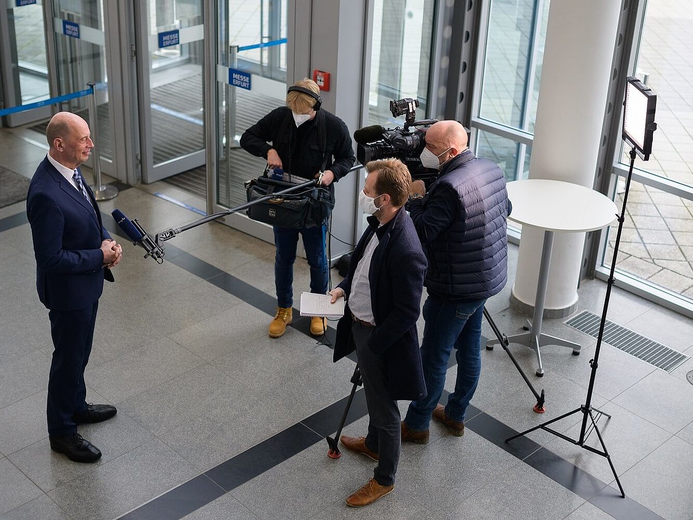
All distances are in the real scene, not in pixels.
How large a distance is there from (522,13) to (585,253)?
201cm

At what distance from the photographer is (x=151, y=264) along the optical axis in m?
6.48

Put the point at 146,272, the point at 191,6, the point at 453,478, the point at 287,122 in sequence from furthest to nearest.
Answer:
the point at 191,6 → the point at 146,272 → the point at 287,122 → the point at 453,478

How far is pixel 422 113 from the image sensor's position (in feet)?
22.4

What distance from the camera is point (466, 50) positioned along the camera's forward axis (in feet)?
22.0

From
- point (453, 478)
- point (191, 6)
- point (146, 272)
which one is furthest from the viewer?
point (191, 6)

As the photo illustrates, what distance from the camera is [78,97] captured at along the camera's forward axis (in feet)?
26.2

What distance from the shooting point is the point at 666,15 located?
5793 millimetres

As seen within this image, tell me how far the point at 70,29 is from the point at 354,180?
350 centimetres

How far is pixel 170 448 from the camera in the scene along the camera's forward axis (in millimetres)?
4424

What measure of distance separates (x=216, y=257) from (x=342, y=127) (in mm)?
2020

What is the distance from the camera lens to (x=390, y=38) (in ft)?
20.9

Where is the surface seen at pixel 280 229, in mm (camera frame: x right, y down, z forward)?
(-431, -196, 5290)

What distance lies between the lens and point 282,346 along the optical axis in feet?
17.9

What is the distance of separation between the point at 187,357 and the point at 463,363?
1.85 meters

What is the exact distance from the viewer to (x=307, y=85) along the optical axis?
4.93 meters

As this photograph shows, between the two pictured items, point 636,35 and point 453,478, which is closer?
point 453,478

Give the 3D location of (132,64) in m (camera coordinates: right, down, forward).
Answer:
(-1.99, -1.82, 7.53)

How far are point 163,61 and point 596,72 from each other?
4.35 m

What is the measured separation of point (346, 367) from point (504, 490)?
4.58 feet

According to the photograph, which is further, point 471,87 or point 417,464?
point 471,87

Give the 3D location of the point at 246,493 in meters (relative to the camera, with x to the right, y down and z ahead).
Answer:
(-0.51, 1.18, 4.12)

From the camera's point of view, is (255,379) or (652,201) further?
(652,201)
